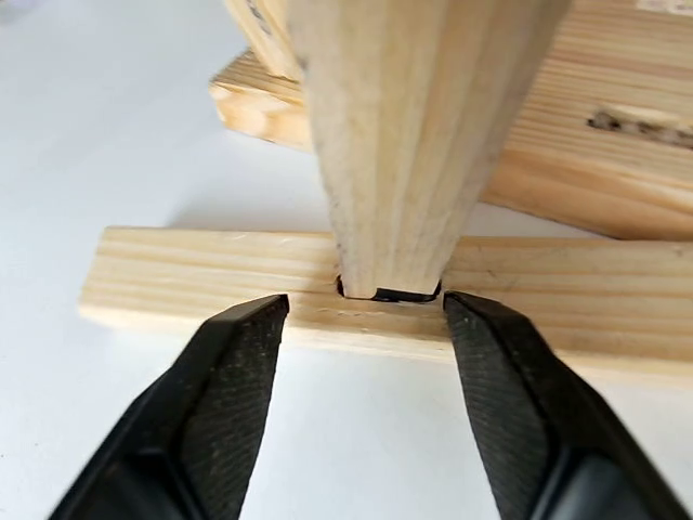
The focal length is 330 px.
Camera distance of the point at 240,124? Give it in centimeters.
About 17.3 cm.
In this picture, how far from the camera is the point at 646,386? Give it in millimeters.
93 mm.
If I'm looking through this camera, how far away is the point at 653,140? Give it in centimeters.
Looks like 11.2 cm.
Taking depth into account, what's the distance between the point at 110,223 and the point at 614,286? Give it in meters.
Roughly 0.197 m.
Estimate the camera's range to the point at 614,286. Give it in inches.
Estimated at 3.9 in.
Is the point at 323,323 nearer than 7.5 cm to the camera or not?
Nope
